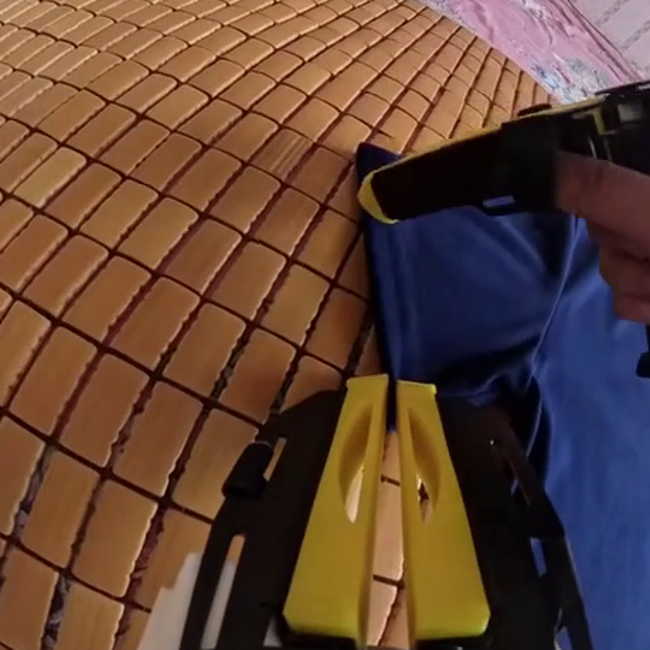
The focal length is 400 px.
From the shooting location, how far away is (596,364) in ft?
0.758

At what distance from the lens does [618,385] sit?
9.13 inches

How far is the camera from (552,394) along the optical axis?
0.208m

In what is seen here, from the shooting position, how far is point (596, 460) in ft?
0.657

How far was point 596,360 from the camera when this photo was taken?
23.2 cm

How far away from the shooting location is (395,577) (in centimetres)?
14.3

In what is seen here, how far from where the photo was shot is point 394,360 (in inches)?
7.06

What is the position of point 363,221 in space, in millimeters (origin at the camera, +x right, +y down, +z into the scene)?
(20, -57, 216)

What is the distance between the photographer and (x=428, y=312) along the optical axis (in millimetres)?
197

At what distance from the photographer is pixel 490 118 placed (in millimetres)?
315
